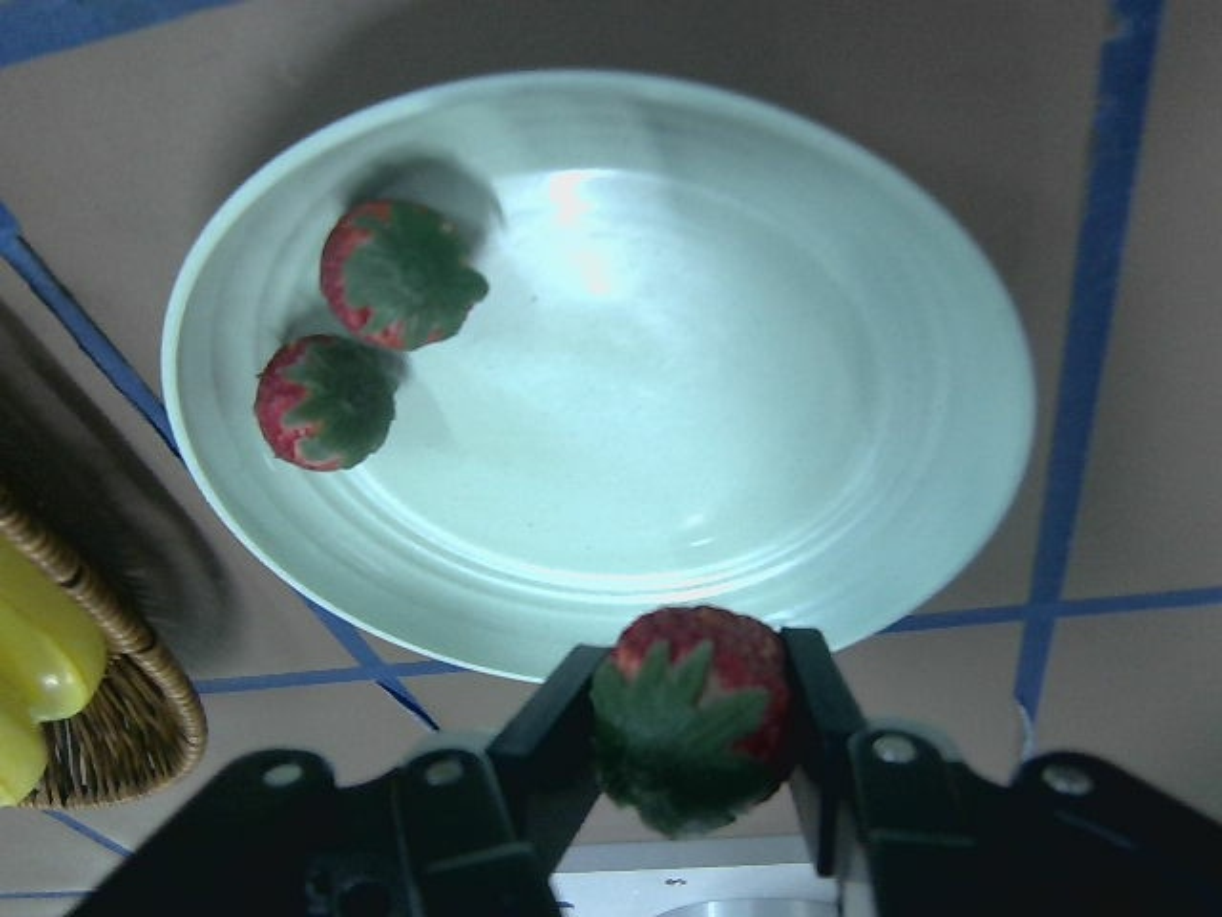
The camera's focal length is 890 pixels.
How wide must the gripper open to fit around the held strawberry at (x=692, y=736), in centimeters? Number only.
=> 2.9
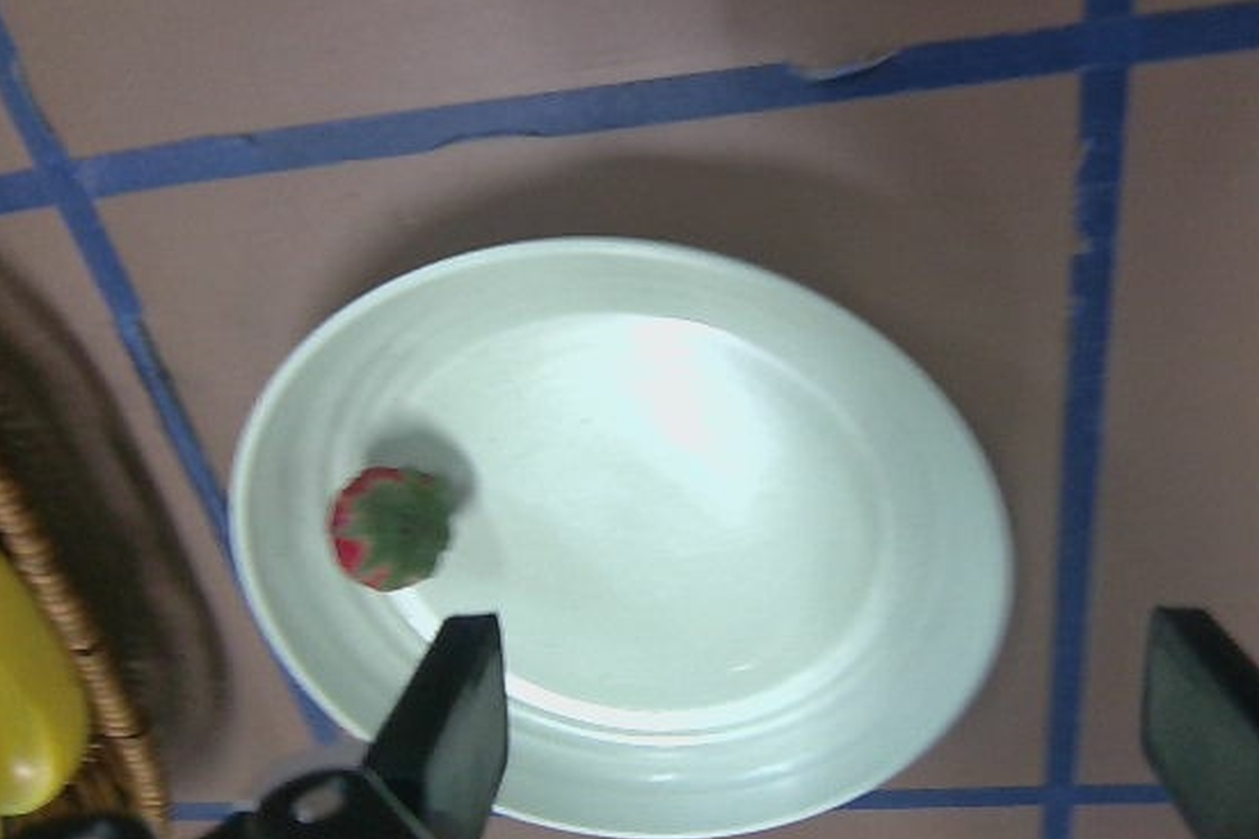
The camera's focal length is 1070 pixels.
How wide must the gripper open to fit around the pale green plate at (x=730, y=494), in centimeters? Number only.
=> 19.3
